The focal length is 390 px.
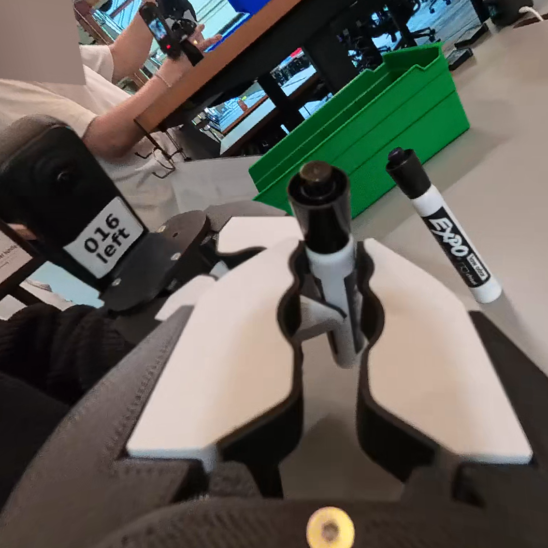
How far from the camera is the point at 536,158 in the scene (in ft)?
1.007

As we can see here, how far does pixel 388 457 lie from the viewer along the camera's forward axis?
2.84 inches

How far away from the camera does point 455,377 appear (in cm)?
7.4

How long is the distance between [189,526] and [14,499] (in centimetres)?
2.9

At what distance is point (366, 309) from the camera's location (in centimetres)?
10.0

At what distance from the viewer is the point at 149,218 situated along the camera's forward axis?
3.766ft

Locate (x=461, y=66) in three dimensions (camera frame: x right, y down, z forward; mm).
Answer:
(323, -353, 611)

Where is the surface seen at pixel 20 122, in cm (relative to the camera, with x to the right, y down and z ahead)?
(-11.0, -6.9, 19.4)

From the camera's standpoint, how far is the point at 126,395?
0.258 ft

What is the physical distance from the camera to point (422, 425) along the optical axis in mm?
66

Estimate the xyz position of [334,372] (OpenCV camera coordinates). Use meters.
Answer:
(0.051, 0.077, 0.305)

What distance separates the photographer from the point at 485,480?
0.057 m

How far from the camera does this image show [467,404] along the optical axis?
2.69 inches
